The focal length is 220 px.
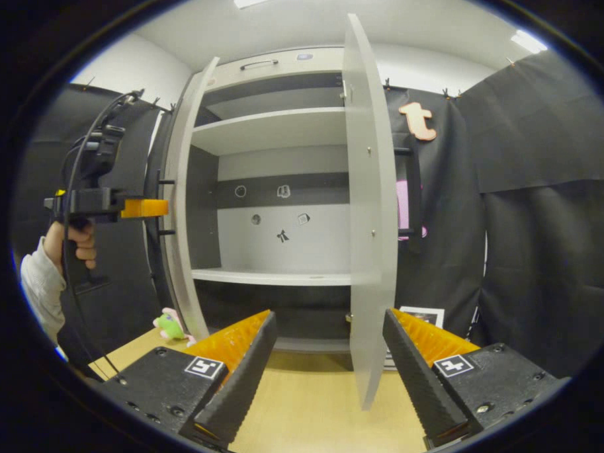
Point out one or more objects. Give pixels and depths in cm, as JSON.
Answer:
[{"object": "black handle", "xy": [415, 194], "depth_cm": 21.4}]

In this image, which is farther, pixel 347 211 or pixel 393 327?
pixel 347 211

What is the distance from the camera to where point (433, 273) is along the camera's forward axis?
893 mm

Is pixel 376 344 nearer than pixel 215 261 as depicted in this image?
Yes

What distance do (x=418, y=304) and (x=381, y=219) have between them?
1.02 metres

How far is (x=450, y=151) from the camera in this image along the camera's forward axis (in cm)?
85.0

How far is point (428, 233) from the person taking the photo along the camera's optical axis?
88.7cm

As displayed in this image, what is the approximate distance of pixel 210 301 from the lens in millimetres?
679

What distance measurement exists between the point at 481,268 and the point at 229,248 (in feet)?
4.08

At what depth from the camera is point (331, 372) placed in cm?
52.6

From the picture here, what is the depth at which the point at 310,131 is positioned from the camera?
557mm

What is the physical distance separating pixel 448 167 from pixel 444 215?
0.29m

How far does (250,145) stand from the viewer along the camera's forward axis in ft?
2.15

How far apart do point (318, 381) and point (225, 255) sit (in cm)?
60.3

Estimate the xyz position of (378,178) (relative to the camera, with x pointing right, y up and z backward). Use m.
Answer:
(0.070, 0.051, -0.183)

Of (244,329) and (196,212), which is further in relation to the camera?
(196,212)

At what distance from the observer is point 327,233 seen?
0.70 m

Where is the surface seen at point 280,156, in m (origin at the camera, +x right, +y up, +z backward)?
(-0.081, 0.277, -0.705)
